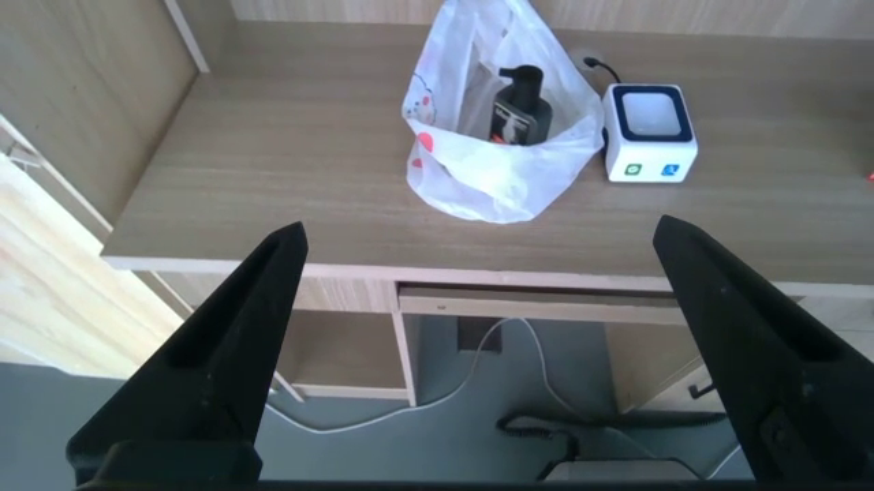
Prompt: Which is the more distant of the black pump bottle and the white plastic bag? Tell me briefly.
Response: The white plastic bag is further.

